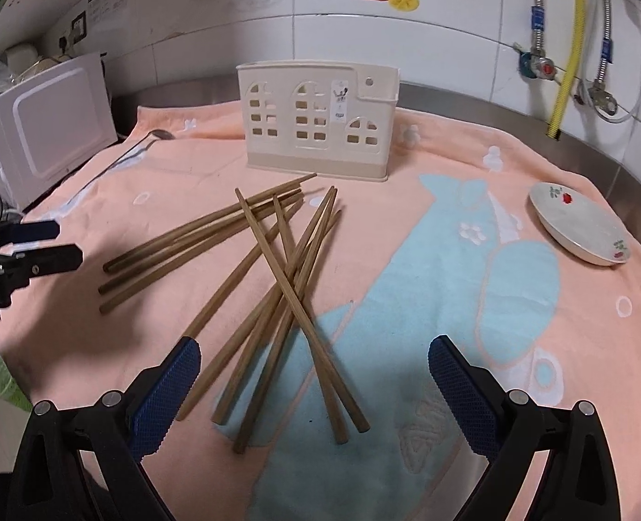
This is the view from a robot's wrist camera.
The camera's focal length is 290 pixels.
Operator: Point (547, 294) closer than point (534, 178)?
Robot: Yes.
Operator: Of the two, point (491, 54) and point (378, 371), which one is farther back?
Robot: Point (491, 54).
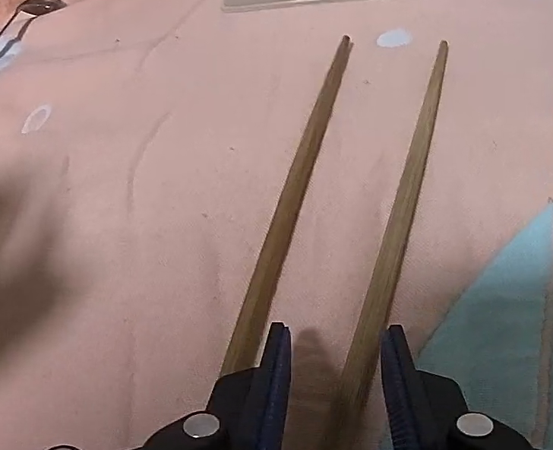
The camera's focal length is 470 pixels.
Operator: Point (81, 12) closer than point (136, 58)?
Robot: No.
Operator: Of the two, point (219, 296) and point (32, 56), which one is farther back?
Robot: Point (32, 56).
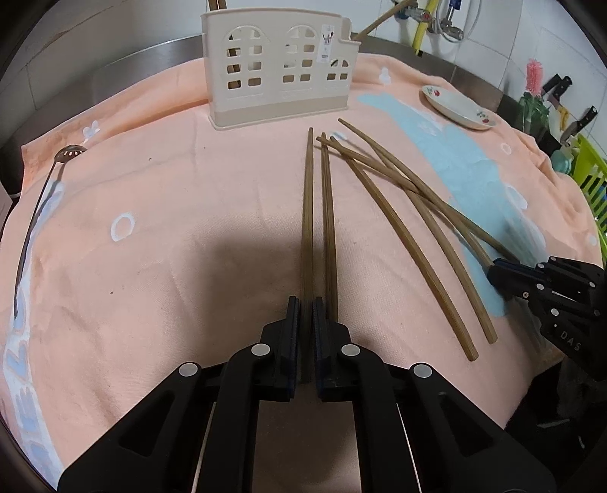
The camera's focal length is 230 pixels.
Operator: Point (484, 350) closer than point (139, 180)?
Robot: Yes.
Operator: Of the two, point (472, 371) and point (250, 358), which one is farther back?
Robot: Point (472, 371).
